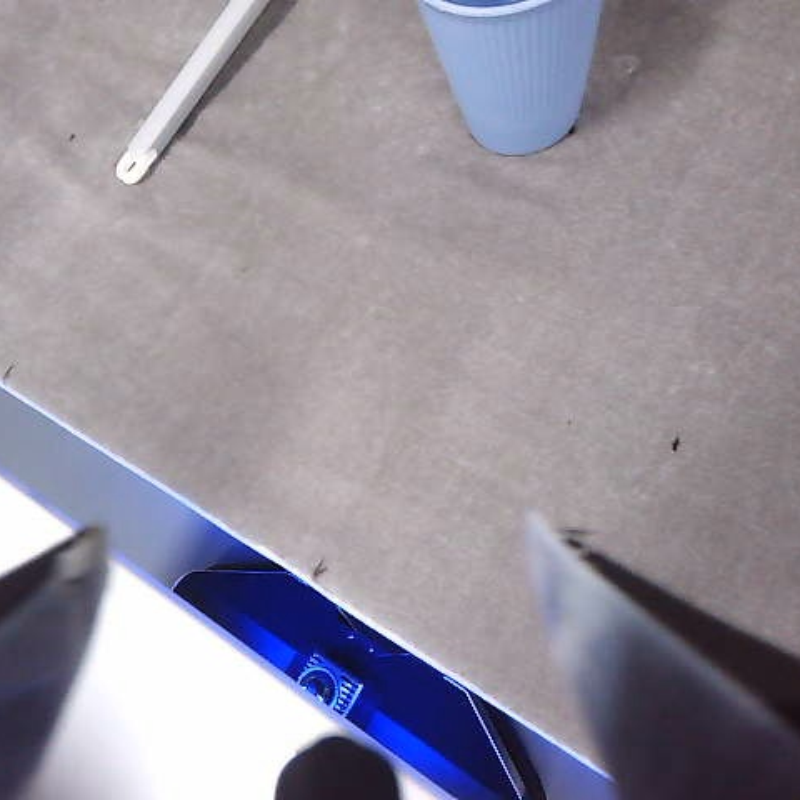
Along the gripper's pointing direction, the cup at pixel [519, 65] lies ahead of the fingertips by 0.218 m.
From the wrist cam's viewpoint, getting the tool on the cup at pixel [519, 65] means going up.
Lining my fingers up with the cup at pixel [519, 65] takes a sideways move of 0.079 m right.
